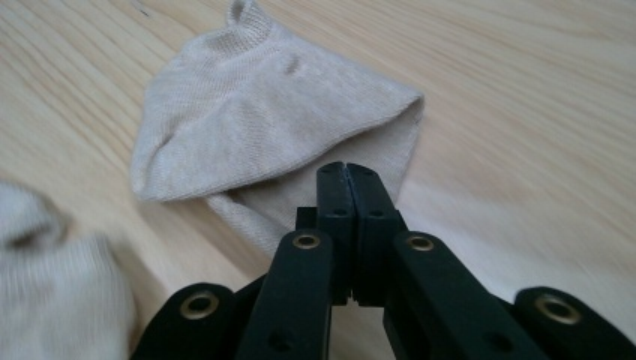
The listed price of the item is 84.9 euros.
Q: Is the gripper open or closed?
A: The gripper is closed.
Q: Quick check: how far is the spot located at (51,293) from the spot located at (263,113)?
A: 8.5 centimeters
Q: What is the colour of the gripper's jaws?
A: The jaws of the gripper are black.
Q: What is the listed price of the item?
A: 84.9 euros
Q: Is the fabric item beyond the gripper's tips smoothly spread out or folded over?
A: It is folded over.
